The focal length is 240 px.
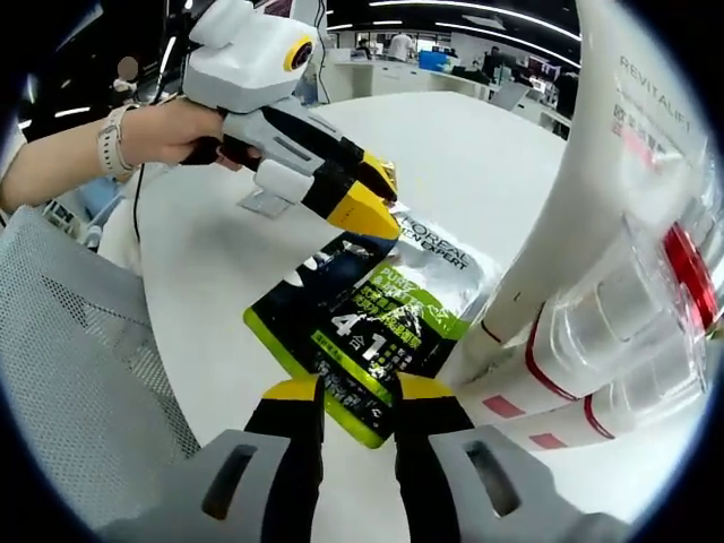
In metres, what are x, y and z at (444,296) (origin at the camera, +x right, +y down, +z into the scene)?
(0.056, 0.016, 0.152)

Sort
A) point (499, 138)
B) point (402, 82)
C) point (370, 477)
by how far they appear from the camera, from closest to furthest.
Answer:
point (370, 477), point (499, 138), point (402, 82)

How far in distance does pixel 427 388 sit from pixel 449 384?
0.04 m

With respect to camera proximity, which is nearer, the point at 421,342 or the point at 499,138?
the point at 421,342

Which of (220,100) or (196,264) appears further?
(196,264)

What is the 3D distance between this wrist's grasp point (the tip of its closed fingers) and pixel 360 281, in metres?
0.06

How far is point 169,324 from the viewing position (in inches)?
5.56

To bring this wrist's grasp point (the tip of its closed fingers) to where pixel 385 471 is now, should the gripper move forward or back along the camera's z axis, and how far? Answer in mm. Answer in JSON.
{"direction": "back", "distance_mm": 37}

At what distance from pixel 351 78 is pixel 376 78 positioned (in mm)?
848

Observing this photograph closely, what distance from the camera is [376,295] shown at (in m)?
0.15

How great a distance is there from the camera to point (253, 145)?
0.11 m

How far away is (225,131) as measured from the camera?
106 mm

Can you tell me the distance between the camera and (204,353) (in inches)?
5.11

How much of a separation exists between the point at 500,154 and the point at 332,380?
418 mm

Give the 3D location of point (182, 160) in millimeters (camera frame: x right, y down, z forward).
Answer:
(-135, -87, 132)

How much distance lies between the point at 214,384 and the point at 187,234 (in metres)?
0.17

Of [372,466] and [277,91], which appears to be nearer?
[372,466]

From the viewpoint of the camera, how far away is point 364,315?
5.72 inches

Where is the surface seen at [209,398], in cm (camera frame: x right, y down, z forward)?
(-9.2, 7.7, 11.1)

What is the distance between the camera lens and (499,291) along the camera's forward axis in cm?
9.7

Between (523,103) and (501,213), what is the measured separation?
6.919 ft

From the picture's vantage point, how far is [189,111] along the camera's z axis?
0.319 ft

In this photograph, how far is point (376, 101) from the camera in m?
0.51

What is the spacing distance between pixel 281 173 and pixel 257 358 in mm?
109

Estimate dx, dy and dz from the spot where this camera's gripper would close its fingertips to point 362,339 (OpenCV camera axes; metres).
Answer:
(-0.009, -0.016, 0.008)

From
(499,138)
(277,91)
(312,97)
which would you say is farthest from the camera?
(312,97)

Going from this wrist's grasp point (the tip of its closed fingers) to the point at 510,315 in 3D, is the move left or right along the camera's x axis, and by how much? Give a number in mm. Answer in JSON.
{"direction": "right", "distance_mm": 51}
